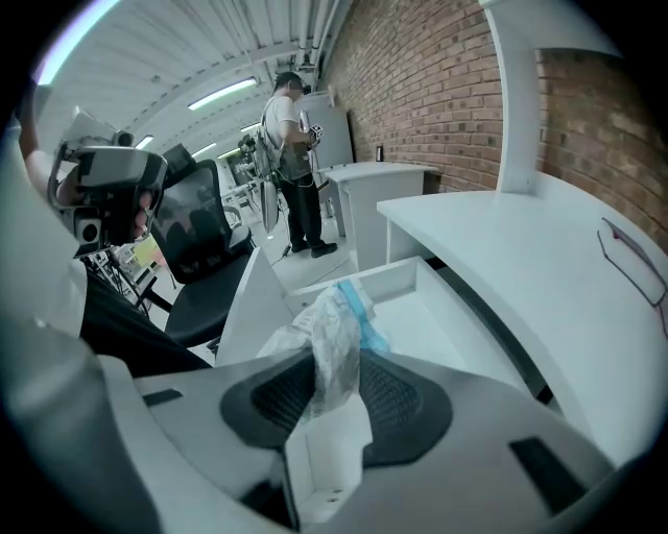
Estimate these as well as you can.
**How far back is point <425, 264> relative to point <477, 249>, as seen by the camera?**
173 mm

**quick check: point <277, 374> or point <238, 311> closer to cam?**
point <277, 374>

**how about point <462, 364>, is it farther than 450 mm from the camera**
no

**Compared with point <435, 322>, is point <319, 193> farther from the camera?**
yes

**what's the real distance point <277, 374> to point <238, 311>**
116 mm

